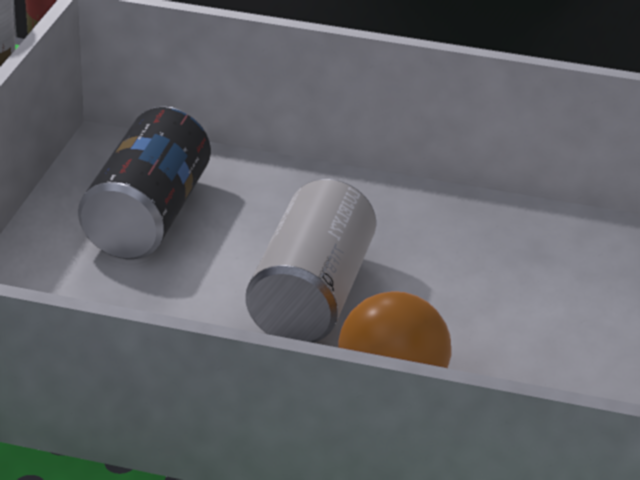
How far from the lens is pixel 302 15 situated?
11.462ft

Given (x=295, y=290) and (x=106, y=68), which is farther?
(x=106, y=68)

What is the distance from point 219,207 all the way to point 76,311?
321 millimetres

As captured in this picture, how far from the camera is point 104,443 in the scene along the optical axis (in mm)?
1140

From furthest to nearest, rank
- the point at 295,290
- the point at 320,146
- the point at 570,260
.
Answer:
the point at 320,146, the point at 570,260, the point at 295,290

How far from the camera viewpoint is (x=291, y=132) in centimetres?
144.4

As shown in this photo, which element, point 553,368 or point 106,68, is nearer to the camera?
point 553,368

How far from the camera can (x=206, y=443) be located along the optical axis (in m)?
1.117

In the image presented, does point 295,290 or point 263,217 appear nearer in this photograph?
point 295,290

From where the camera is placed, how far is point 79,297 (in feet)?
4.231

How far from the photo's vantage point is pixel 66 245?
4.404 ft

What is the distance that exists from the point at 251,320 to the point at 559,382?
0.724 feet

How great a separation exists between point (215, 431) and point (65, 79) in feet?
1.404

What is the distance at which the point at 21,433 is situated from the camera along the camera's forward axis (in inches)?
45.45

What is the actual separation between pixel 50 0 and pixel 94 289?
28.9 centimetres

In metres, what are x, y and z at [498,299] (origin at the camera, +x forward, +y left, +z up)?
(1.304, -0.129, -0.043)

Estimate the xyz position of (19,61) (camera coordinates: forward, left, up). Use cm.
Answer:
(133.2, 22.3, 13.2)

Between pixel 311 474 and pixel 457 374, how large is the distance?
0.412ft

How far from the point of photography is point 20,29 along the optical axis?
134.27 inches

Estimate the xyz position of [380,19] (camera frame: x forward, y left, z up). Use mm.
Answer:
(3490, -117, 428)

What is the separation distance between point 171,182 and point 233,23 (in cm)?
15.4

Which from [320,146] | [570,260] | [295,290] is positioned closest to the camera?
[295,290]

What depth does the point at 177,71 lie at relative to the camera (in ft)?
4.725
